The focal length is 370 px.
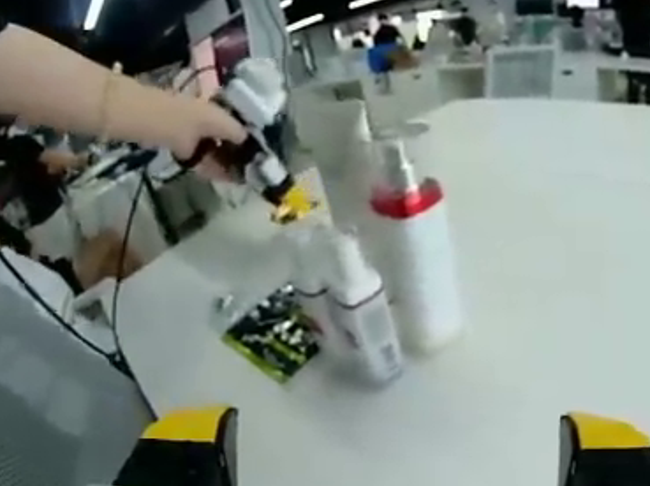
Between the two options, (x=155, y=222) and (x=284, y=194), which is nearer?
(x=284, y=194)

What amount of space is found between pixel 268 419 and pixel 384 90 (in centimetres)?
296.5

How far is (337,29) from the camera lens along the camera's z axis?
181.18 inches

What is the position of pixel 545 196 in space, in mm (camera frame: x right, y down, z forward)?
(281, -61, 415)

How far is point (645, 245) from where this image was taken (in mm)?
270

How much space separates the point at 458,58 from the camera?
8.142ft

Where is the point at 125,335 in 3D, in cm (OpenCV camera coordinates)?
(-25.9, 11.6, 41.8)

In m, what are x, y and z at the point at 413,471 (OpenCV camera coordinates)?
(0.047, 0.135, 0.185)

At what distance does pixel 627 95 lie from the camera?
6.305 feet

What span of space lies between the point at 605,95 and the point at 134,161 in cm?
257.1

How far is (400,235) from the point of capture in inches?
8.52

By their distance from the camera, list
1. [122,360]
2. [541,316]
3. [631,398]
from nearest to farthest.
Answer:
1. [631,398]
2. [541,316]
3. [122,360]

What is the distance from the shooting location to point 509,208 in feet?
1.358

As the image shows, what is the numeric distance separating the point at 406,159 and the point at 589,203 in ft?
1.043

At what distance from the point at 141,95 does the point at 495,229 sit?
398 mm

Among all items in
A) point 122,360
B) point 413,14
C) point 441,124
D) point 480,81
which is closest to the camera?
point 122,360

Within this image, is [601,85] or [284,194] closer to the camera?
[284,194]

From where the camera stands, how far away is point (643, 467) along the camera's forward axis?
5.3 cm

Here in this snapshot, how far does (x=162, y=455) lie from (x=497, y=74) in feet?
6.328

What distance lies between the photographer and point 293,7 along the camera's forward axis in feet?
14.910

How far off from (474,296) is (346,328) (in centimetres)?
13.8

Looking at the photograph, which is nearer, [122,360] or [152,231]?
[122,360]

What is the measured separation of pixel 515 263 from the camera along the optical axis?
32.2 cm
